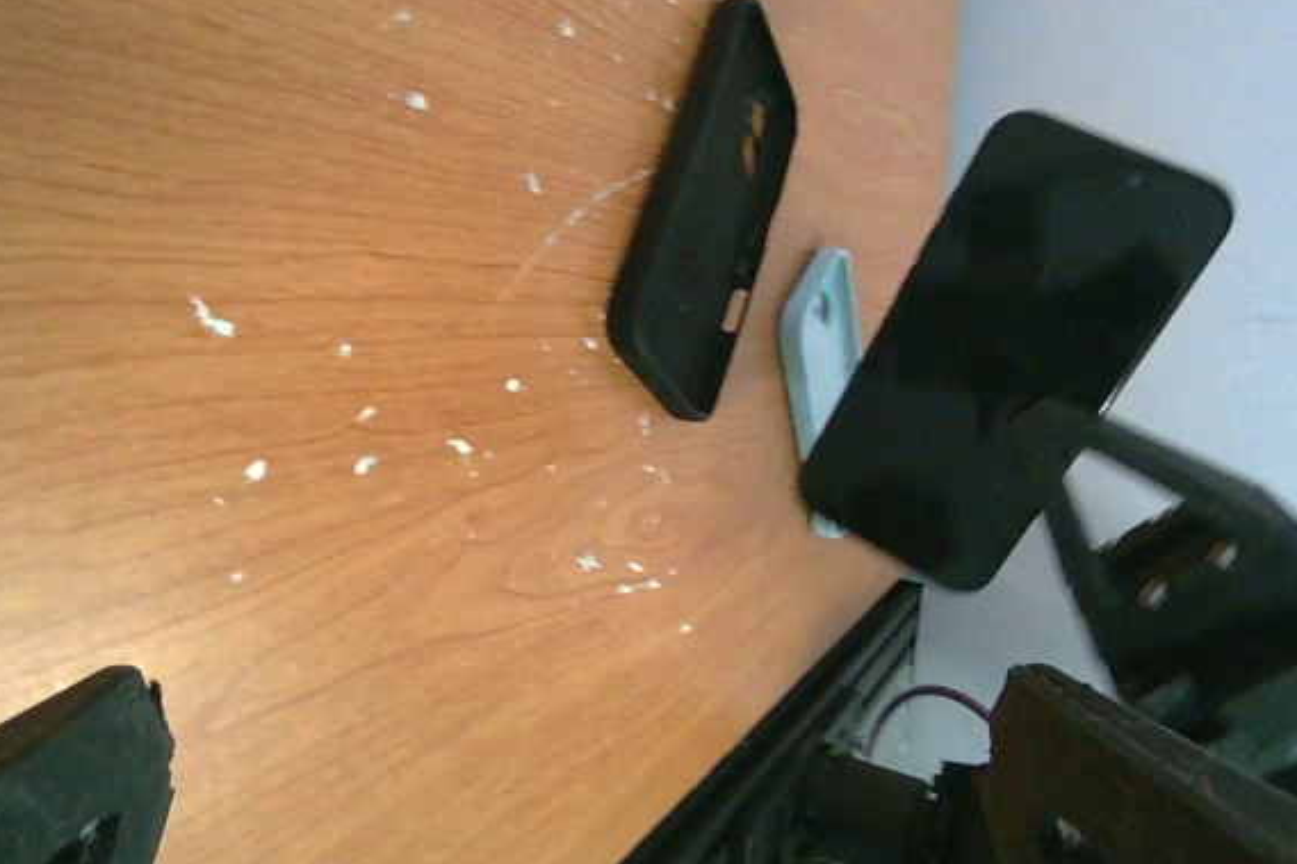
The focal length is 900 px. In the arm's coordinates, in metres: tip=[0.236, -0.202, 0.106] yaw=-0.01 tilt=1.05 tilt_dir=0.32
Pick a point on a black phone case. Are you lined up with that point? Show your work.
Black phone case: at (698, 242)
Spot straight below the gripper: (70, 562)
Gap right in the picture: about 0.227 m
Gap up in the picture: about 0.055 m
Picture right, in the arm's axes = (cos(yaw), sin(yaw)) = (cos(-0.01), sin(-0.01)) = (1.000, -0.010)
Picture up, in the arm's axes = (-sin(yaw), cos(yaw)) = (0.010, 1.000)
Move = gap right * picture right + gap up * picture up = 0.227 * (1.000, -0.010) + 0.055 * (0.010, 1.000) = (0.228, 0.053) m
New position = tip + move = (0.236, -0.202) + (0.228, 0.053) = (0.464, -0.149) m
Length of the move = sqrt(0.228^2 + 0.053^2) = 0.234 m
Lined up (within 0.02 m)? 0.234 >= 0.02, so no
